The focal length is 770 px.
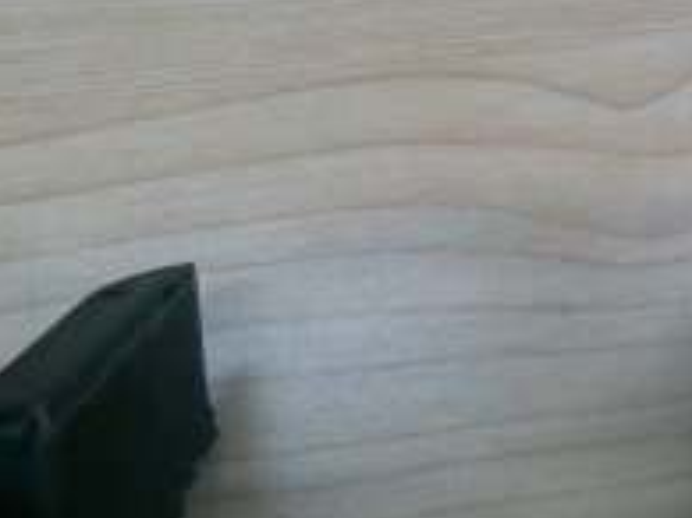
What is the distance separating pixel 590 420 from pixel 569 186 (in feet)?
0.125

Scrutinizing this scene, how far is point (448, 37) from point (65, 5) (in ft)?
0.228

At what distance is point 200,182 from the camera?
127 mm

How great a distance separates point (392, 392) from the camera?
0.362 feet

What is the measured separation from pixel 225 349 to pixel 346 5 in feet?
0.223

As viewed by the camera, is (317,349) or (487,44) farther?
(487,44)

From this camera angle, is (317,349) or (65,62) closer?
(317,349)

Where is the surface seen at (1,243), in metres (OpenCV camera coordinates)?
(-0.052, -0.002, 0.125)

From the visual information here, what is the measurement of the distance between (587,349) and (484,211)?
0.089 feet

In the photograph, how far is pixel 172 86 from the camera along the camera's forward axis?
13.7cm

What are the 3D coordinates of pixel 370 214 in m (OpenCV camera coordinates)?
(0.004, -0.007, 0.122)

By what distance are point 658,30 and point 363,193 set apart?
6.3 cm

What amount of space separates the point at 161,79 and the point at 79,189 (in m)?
0.024

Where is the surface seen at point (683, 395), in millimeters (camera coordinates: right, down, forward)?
(48, 20, 105)

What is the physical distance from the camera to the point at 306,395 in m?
0.110

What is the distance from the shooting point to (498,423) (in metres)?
0.106

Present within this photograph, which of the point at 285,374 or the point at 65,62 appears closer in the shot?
the point at 285,374

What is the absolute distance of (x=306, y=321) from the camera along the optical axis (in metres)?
0.116

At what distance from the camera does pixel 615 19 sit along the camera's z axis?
0.450 feet

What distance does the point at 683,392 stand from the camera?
10.5 centimetres

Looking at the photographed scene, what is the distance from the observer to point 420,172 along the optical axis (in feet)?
0.410
